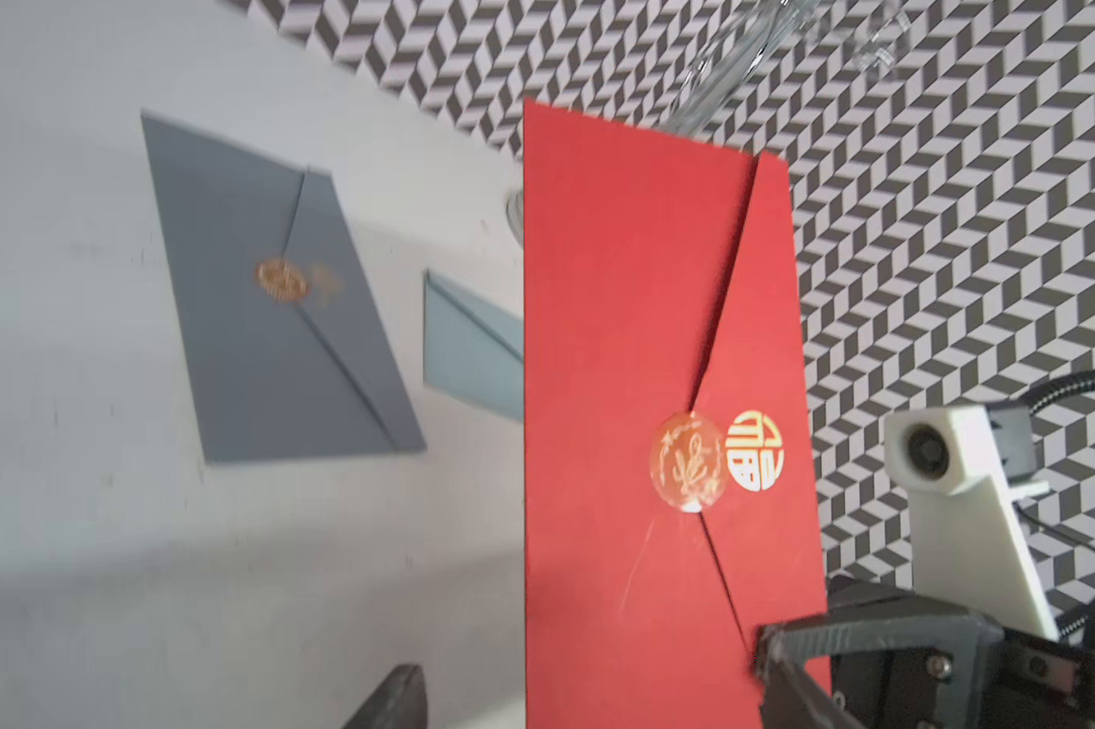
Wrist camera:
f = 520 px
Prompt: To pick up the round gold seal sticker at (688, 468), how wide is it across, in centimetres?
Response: 2.6 cm

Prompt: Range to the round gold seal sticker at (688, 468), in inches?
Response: 6.8 in

